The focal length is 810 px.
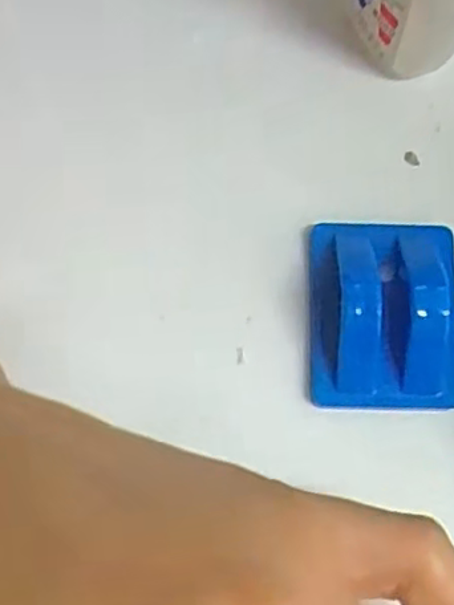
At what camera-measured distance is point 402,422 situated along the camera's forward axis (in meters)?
0.187

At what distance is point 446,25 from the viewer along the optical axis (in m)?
0.189

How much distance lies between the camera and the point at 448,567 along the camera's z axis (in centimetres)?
14.3

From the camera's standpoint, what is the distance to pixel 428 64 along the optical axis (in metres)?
0.202

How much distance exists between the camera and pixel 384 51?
0.660 feet

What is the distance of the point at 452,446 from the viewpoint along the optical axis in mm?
185

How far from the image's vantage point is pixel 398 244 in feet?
0.628

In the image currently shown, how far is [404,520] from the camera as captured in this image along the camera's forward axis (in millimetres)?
146

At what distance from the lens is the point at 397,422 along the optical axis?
187 millimetres
